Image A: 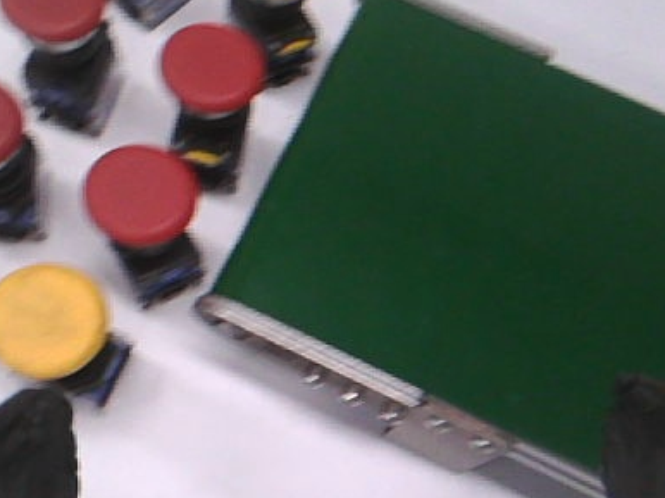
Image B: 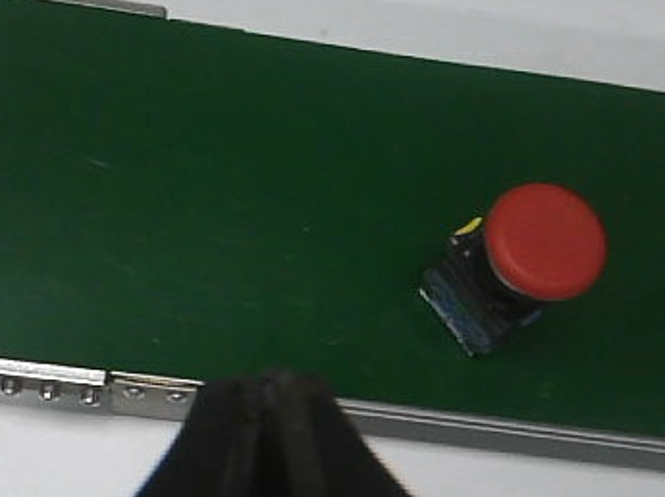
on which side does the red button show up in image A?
left
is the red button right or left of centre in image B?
right
